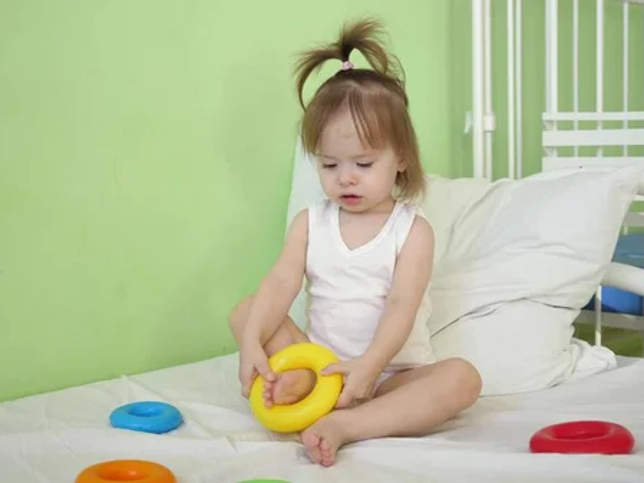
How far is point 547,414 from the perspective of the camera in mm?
1399

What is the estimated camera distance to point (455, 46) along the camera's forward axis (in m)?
2.33

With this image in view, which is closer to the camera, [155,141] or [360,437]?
[360,437]

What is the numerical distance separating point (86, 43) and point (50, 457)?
0.75m

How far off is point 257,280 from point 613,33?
4.80 ft

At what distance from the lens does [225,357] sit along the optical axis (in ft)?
5.97

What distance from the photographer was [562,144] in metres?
2.00

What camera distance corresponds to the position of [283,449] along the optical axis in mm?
1246

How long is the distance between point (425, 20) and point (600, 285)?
2.68 ft

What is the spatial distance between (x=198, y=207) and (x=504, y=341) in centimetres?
65

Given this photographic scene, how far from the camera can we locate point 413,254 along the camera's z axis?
57.0 inches

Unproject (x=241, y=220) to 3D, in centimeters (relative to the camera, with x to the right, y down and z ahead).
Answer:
(-16, -4, 193)

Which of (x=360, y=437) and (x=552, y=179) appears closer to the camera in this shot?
(x=360, y=437)

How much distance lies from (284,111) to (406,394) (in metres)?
0.85

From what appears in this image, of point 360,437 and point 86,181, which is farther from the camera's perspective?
point 86,181

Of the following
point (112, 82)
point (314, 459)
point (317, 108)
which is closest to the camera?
point (314, 459)

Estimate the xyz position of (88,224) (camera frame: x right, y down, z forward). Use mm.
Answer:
(-413, -30, 1679)

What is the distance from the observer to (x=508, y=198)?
5.84 ft

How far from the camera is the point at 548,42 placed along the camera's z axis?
215 centimetres

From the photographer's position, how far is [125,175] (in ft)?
5.65

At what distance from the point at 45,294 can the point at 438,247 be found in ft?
2.34

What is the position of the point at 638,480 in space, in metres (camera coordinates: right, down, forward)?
(0.35, 0.26, 1.05)

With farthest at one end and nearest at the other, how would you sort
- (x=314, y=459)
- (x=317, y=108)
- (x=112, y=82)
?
(x=112, y=82) > (x=317, y=108) > (x=314, y=459)
